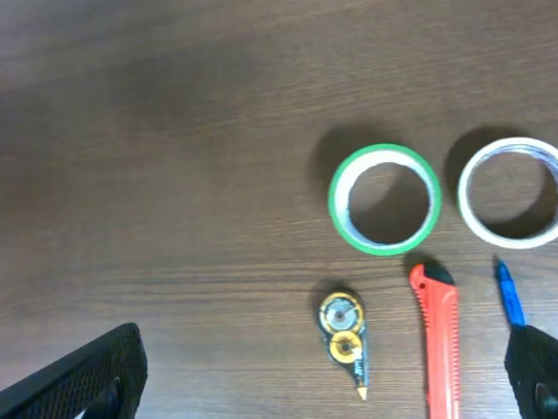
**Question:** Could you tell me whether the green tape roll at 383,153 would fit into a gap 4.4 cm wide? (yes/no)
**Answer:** No.

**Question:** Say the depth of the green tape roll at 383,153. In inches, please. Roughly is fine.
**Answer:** 13 in.

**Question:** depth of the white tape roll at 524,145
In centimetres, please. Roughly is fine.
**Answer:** 32 cm.

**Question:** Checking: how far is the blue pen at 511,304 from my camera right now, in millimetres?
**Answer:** 326 mm.

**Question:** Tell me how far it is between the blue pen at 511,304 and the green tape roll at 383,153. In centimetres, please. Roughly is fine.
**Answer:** 17 cm.

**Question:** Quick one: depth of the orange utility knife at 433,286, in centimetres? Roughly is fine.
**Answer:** 33 cm.

